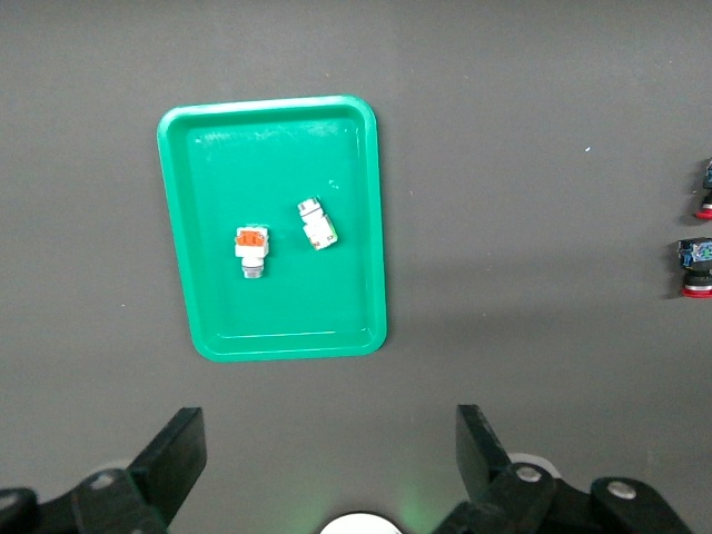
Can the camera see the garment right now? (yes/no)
No.

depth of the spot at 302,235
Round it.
23 in, roughly.

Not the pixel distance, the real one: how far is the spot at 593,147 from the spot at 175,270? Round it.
Looks like 22 in.

